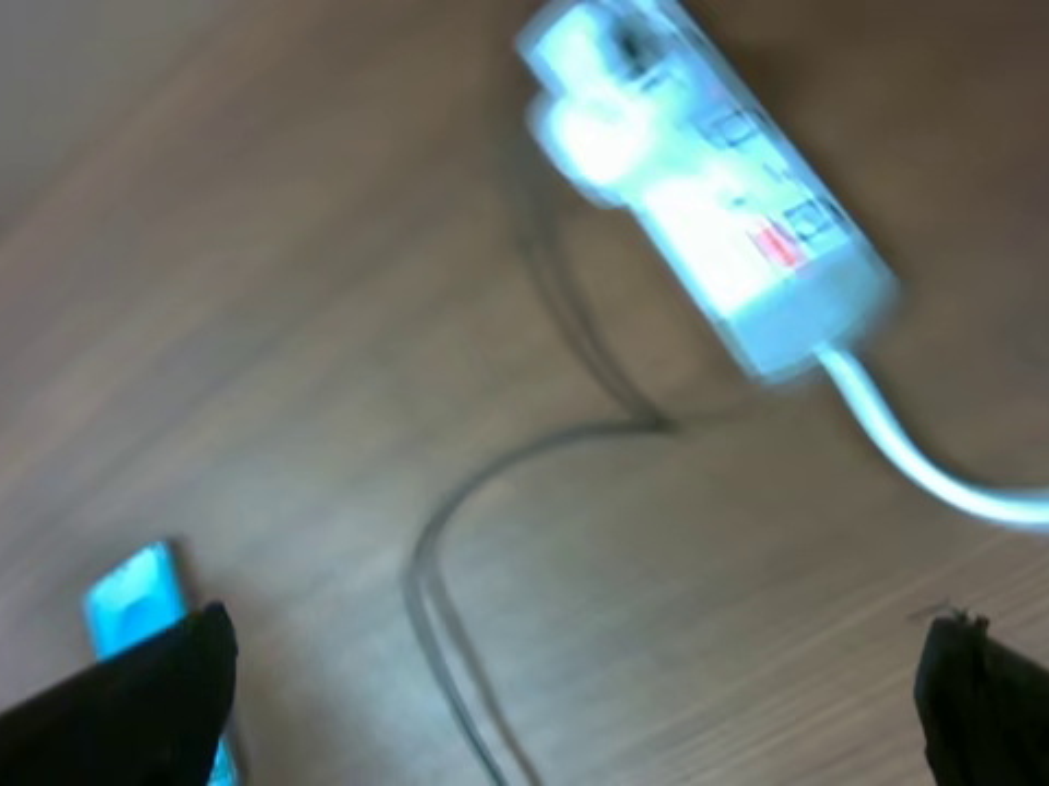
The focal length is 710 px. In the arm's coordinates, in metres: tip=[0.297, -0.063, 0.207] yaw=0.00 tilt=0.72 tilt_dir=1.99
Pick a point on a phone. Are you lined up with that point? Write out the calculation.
Phone: pixel (136, 608)
Spot straight below the gripper: (752, 582)
Gap right in the image ≈ -0.345 m
Gap up in the image ≈ -0.023 m
Image right, in the arm's axes = (cos(yaw), sin(yaw)) = (cos(0.00), sin(0.00)) = (1.000, 0.000)
Image up, in the arm's axes = (-sin(yaw), cos(yaw)) = (0.000, 1.000)
Move = gap right × image right + gap up × image up = -0.345 × (1.000, 0.000) + (-0.023) × (0.000, 1.000) = (-0.345, -0.023) m
Target = tip + move = (0.297, -0.063) + (-0.345, -0.023) = (-0.048, -0.086) m
Distance to move = √((-0.345)² + (-0.023)²) = 0.346 m
Lined up (within 0.02 m)? 0.346 ≥ 0.02, so no
